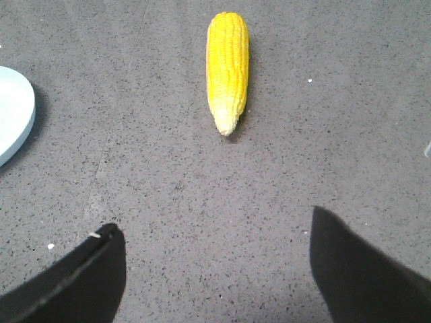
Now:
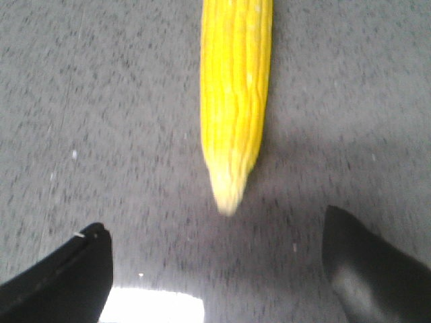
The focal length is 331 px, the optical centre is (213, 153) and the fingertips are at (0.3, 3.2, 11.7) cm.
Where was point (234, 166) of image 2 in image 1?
[229, 106]
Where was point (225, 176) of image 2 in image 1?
[224, 111]
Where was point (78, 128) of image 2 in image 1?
[127, 108]
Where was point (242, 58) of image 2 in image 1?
[231, 54]
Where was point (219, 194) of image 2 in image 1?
[220, 123]
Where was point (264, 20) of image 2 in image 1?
[243, 41]
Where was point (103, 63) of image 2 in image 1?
[144, 77]
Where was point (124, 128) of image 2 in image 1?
[157, 107]
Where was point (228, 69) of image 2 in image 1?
[223, 59]
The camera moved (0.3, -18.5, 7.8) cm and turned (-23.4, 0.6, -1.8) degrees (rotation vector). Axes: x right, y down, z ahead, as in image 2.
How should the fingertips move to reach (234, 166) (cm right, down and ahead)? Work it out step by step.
Match in image 1: (229, 106)
Lens distortion: small
With the camera's turn undone = (229, 106) rotated by (23.4, -0.6, 1.8) degrees = (232, -49)
Shift in y = -49 - 166 = -215 px
Pixels from centre = -49 - 153 = -202 px
Depth = (focal length * move down - pixels from centre * move ahead) / shift = (331 * (-18.5) - (-202) * 7.8) / (-215) = (-6123.5 - (-1575.6)) / (-215) = -4547.9 / (-215) = 21.2 cm
Right of the camera = (x - centre x) * depth / focal length = (234 - 213) * 21.2 / 331 = 1.3 cm
Down from the camera = (y - centre y) * depth / focal length = (166 - 153) * 21.2 / 331 = 0.8 cm
From the fingertips = (right, down, depth) - fingertips = (1.3, 0.8, 21.2) - (0.3, 3.2, 11.7) = (1.0, -2.4, 9.5) cm
Between the fingers? no
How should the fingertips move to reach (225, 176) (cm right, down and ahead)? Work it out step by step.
Match in image 1: (224, 111)
Lens distortion: small
With the camera's turn undone = (224, 111) rotated by (23.4, -0.6, 1.8) degrees = (226, -43)
Shift in y = -43 - 176 = -219 px
Pixels from centre = -43 - 153 = -196 px
Depth = (focal length * move down - pixels from centre * move ahead) / shift = (331 * (-18.5) - (-196) * 7.8) / (-219) = (-6123.5 - (-1528.8)) / (-219) = -4594.7 / (-219) = 21.0 cm
Right of the camera = (x - centre x) * depth / focal length = (225 - 213) * 21.0 / 331 = 0.8 cm
Down from the camera = (y - centre y) * depth / focal length = (176 - 153) * 21.0 / 331 = 1.5 cm
From the fingertips = (right, down, depth) - fingertips = (0.8, 1.5, 21.0) - (0.3, 3.2, 11.7) = (0.5, -1.7, 9.3) cm
Between the fingers? no
